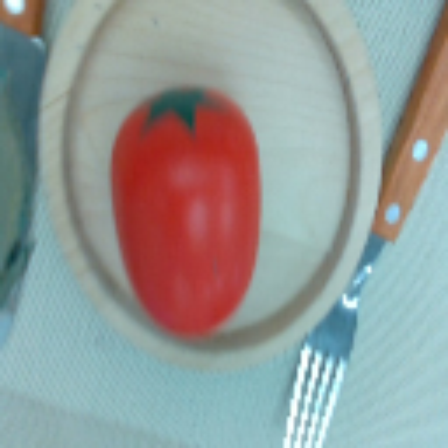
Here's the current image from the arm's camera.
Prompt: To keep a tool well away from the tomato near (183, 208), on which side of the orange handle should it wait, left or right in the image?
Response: right

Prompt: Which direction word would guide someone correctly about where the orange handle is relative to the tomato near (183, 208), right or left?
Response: right

